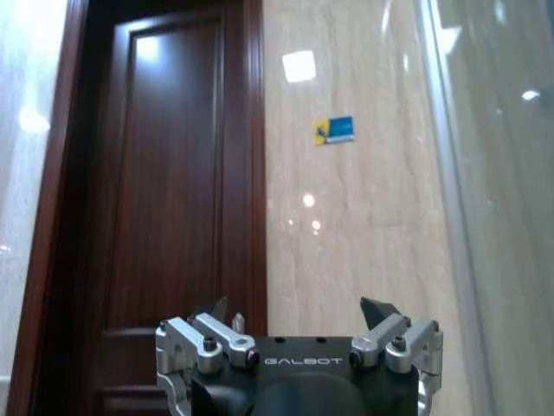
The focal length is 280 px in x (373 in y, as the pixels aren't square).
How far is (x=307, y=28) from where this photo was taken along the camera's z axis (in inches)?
36.30

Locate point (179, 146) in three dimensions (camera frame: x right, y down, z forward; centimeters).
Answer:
(-36.4, -17.9, 102.0)

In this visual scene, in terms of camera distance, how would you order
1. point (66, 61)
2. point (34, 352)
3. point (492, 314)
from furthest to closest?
point (66, 61), point (34, 352), point (492, 314)

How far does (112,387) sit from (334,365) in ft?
3.342

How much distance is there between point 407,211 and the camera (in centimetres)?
75.2

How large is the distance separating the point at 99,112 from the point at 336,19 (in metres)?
0.933

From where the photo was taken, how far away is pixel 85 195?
3.364 feet

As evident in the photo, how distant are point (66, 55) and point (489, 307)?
1468 mm

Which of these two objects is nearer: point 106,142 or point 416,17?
point 416,17

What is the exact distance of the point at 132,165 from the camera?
104.1 centimetres

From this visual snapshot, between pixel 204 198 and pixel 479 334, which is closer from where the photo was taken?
pixel 479 334

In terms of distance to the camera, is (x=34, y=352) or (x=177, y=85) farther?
(x=177, y=85)

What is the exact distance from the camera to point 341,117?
33.12 inches

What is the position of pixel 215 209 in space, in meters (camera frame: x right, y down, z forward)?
(-0.217, -0.009, 0.943)

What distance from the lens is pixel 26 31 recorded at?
113.3 cm

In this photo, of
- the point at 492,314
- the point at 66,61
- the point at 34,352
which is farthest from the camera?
the point at 66,61

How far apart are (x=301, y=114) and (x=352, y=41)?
23.9cm

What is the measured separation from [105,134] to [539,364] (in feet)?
4.605

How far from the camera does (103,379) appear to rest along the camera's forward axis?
2.982 ft

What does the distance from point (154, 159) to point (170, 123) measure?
0.386ft

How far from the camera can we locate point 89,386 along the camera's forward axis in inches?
35.93

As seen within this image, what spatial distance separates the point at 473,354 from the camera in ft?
2.118

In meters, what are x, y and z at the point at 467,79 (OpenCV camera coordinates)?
(0.495, -0.265, 0.743)
